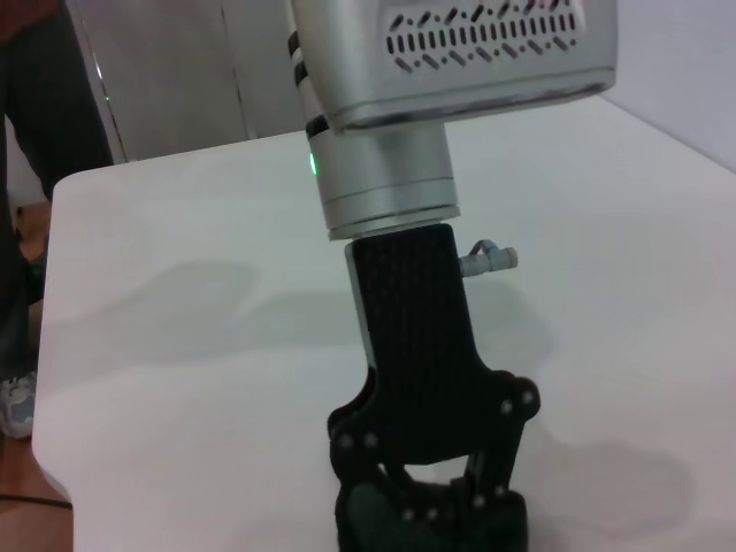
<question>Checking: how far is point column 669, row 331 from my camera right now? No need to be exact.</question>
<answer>Roughly 46 cm.</answer>
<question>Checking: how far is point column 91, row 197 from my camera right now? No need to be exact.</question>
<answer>Roughly 65 cm.</answer>
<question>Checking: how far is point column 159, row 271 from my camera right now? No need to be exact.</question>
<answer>Roughly 54 cm.</answer>
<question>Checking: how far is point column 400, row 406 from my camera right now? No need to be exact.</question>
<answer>Roughly 26 cm.</answer>
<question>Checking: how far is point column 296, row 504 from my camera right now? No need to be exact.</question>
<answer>Roughly 37 cm.</answer>
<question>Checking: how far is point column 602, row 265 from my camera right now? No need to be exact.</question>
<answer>Roughly 53 cm.</answer>
